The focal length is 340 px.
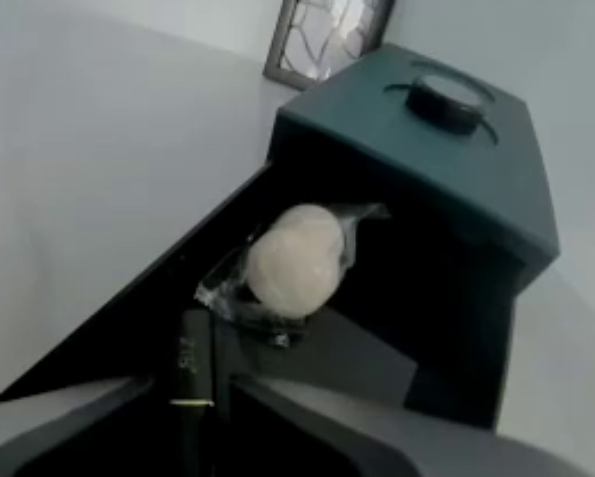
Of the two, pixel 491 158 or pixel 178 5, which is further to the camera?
pixel 178 5

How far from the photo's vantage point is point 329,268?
0.14 meters

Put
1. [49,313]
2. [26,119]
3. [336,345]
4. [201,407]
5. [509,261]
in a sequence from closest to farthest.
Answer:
1. [201,407]
2. [49,313]
3. [509,261]
4. [336,345]
5. [26,119]

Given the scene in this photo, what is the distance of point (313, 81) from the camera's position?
0.34m

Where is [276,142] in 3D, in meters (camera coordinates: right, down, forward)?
(-0.009, -0.050, 0.178)

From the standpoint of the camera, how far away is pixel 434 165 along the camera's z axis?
0.17 m

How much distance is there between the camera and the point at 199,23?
1.254 feet

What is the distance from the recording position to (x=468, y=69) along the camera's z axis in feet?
1.00

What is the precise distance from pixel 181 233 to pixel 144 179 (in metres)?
0.05

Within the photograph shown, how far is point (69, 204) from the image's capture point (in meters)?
0.18

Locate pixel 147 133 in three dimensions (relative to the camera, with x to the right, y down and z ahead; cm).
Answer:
(-11.4, -8.2, 24.1)

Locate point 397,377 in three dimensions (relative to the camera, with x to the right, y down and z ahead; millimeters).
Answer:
(53, 70, 178)

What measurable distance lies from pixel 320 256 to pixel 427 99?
0.13 metres

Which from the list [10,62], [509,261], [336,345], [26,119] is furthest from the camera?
[10,62]

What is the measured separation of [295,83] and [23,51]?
13.82 inches

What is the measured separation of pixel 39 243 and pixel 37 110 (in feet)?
0.53

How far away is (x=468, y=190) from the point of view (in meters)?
0.16

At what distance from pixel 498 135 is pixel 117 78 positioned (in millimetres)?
333

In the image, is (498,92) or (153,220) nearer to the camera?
(153,220)

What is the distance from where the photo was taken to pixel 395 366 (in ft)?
0.60

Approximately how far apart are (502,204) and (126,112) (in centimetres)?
27.2

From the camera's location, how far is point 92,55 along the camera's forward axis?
1.051 feet

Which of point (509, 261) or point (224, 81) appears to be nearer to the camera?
point (509, 261)
